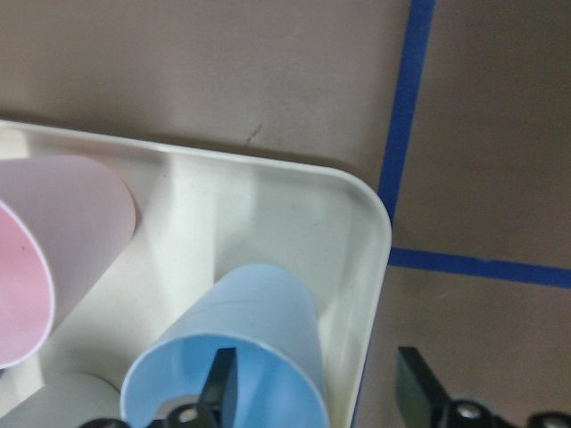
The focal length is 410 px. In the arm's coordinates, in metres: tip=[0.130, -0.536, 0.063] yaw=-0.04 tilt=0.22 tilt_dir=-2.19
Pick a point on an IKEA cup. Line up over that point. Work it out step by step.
IKEA cup: pixel (76, 399)
Where the gripper would land: (319, 363)
Offset right in the image ≈ -0.139 m
Offset up in the image ≈ -0.063 m
Image right, in the arm's axes = (cos(yaw), sin(yaw)) = (cos(-0.04), sin(-0.04)) = (0.999, -0.040)
Image up, in the arm's axes = (-sin(yaw), cos(yaw)) = (0.040, 0.999)
Move = offset right × image right + offset up × image up = -0.139 × (0.999, -0.040) + (-0.063) × (0.040, 0.999) = (-0.141, -0.057) m
Target = tip + move = (0.130, -0.536) + (-0.141, -0.057) = (-0.011, -0.593) m
Length of the move = √((-0.141)² + (-0.057)²) = 0.152 m
Lined up already (within 0.02 m)? 0.152 ≥ 0.02, so no
